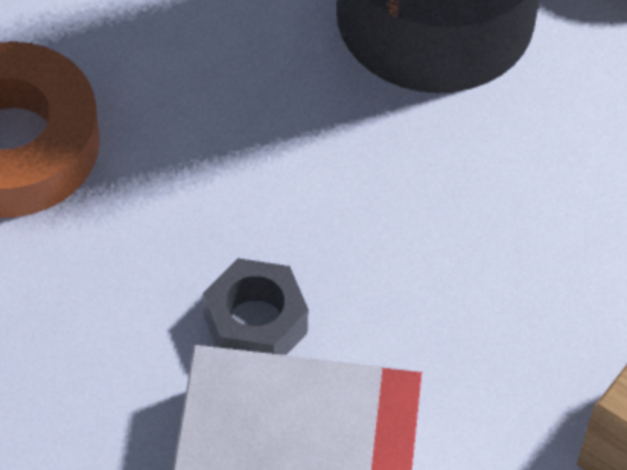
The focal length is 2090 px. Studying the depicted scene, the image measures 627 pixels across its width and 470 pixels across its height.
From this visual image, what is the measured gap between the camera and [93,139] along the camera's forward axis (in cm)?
75.5

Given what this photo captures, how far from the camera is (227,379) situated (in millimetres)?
685

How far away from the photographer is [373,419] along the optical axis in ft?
2.226

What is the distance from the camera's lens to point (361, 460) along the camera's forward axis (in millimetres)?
670

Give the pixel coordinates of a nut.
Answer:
(256,288)

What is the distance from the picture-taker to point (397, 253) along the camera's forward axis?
0.749 meters

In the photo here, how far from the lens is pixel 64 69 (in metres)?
0.766

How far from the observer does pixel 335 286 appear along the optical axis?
741mm

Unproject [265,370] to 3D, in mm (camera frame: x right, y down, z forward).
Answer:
(-16, 45, 687)

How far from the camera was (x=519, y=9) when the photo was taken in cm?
76.3

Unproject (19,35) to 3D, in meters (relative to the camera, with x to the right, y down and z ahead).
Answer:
(-0.113, -0.077, 0.797)
